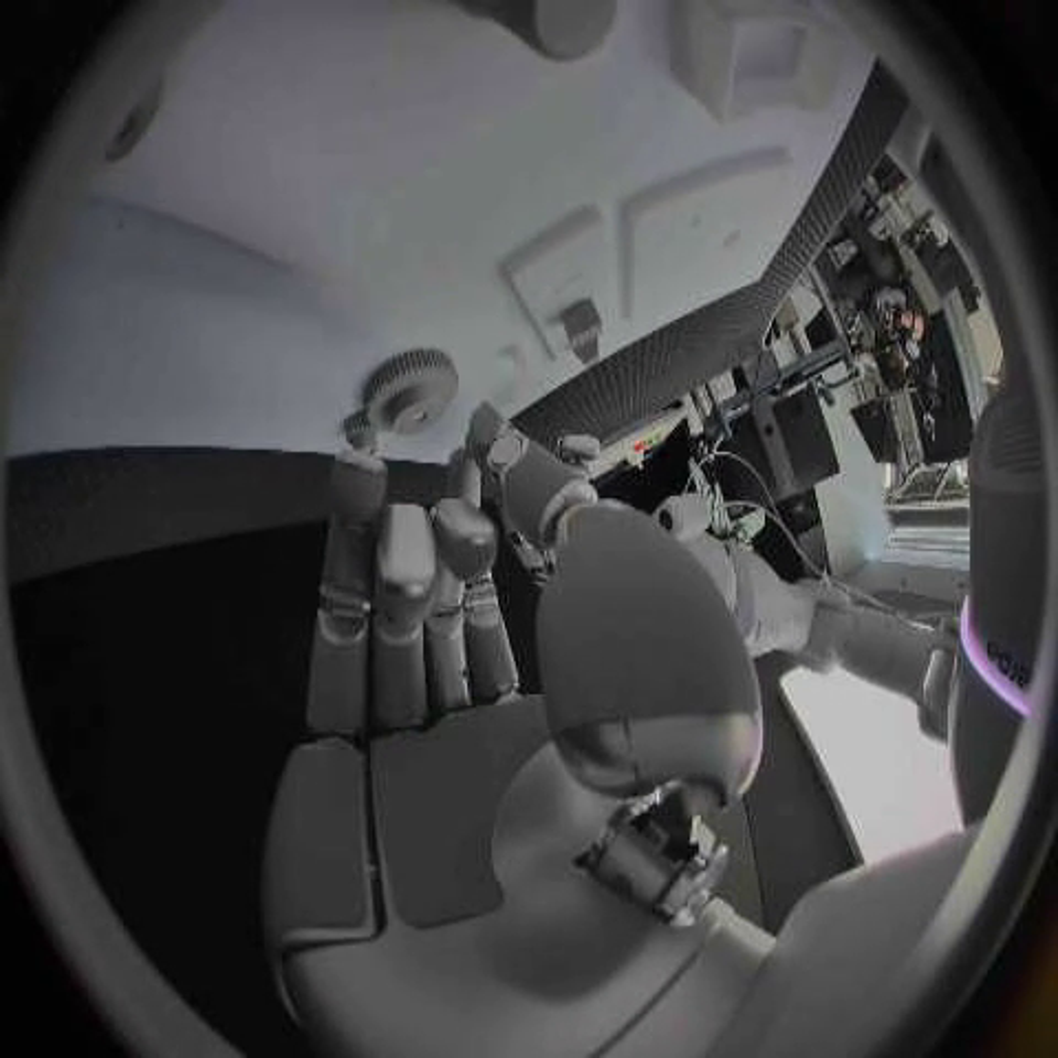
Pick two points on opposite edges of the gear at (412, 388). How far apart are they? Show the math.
Real size: about 5.6 cm
Edges: (374, 427), (446, 355)
Apparent size = sqrt((446 - 374)^2 + (427 - 355)^2) = 102 px
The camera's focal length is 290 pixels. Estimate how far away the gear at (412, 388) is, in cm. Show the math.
Distance from the camera = focal length * real size / apparent size = 290 * 5.6 / 102 = 15.9 cm
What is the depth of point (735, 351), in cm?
40.6
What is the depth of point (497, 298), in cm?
14.0
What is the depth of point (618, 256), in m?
0.137
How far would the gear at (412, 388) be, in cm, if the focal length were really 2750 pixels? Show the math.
Distance from the camera = focal length * real size / apparent size = 2750 * 5.6 / 102 = 151.0 cm
